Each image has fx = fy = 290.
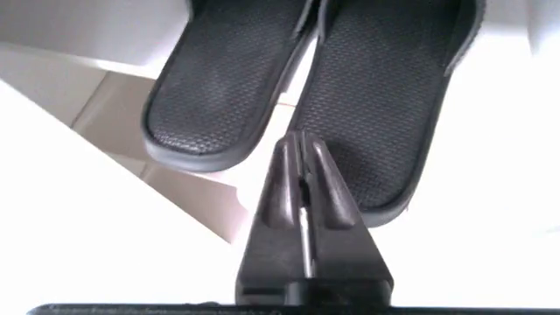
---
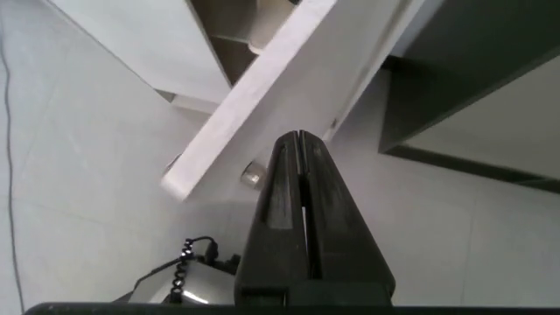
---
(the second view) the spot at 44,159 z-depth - 0.982 m
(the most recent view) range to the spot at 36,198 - 0.967 m
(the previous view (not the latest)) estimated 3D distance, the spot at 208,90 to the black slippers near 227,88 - 0.015 m
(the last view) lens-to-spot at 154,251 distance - 0.909 m
